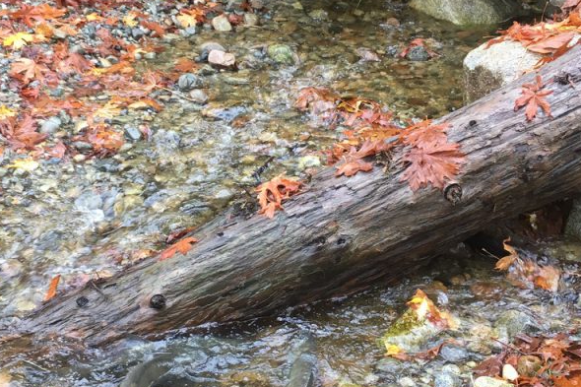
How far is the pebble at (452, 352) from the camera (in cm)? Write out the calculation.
Opposite edges: (439, 352), (469, 356)
True size ≈ 14.3 cm
Size in the image = √((469 − 439)² + (356 − 352)²) = 30 px
Focal length ≈ 790 px
Distance from the camera = focal length × true size / size in the image = 790 × 14.3 / 30 = 376.6 cm
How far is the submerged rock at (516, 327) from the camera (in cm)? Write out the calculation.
Opposite edges: (497, 326), (540, 326)
True size ≈ 20.9 cm
Size in the image = 540 − 497 = 43 px
Distance from the camera = focal length × true size / size in the image = 790 × 20.9 / 43 = 384.0 cm
